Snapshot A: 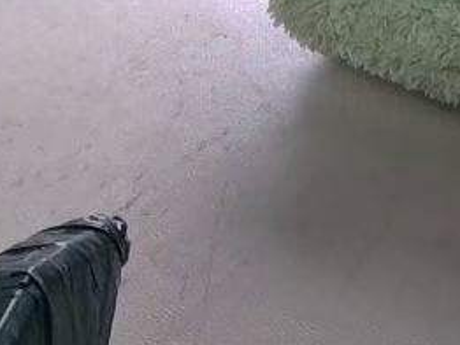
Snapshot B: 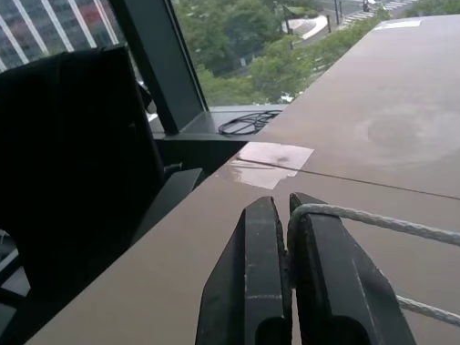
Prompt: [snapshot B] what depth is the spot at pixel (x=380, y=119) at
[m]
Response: Roughly 0.386 m.

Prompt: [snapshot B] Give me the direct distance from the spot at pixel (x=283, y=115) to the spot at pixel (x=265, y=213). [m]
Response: Looks like 0.402 m.

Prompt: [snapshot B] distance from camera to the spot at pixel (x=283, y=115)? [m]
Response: Looks like 0.470 m.

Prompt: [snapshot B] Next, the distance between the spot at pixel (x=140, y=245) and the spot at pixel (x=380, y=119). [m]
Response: The distance is about 0.280 m.

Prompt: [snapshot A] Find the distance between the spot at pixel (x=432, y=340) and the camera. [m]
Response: The camera is 0.104 m from the spot at pixel (x=432, y=340).

